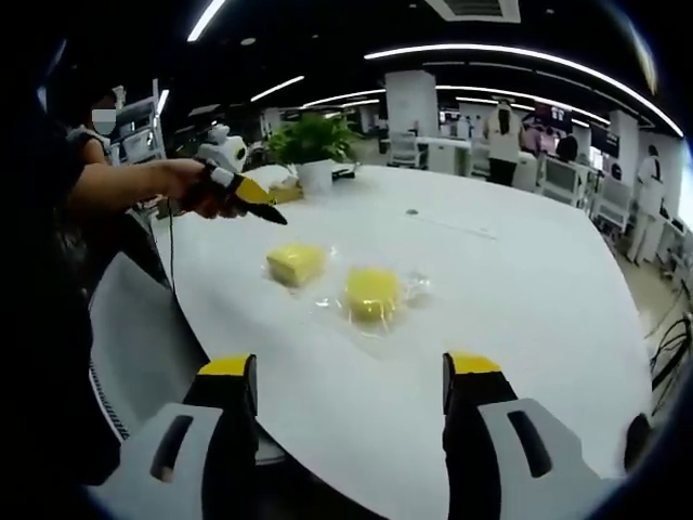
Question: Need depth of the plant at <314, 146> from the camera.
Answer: approximately 0.765 metres

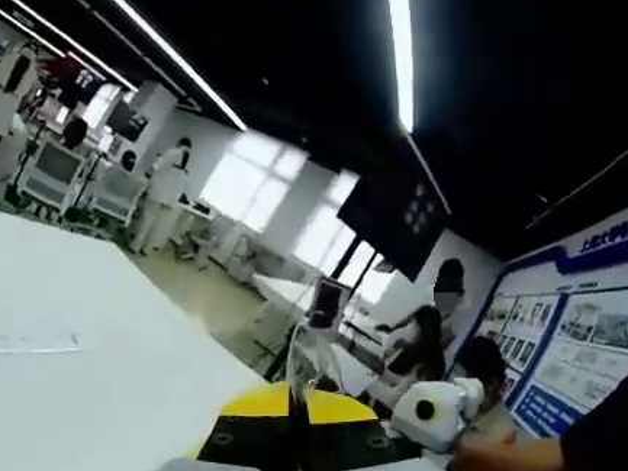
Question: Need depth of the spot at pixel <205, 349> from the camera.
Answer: approximately 0.778 metres

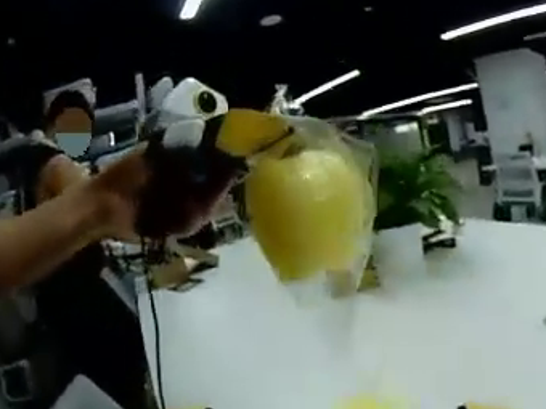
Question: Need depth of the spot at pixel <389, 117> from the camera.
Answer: approximately 5.316 metres

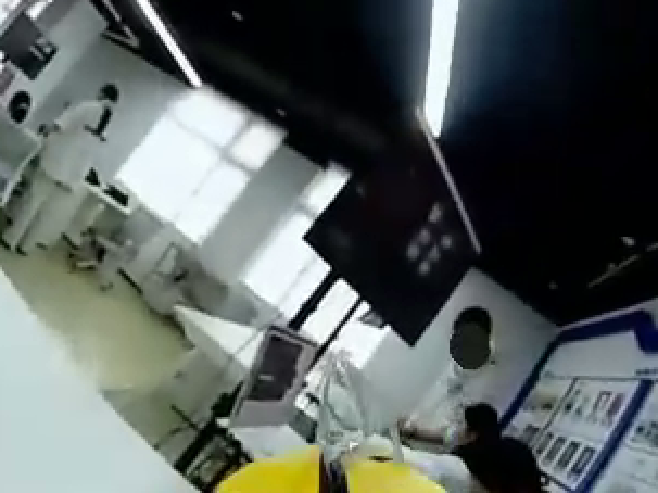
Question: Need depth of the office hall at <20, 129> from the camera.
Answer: approximately 2.466 metres

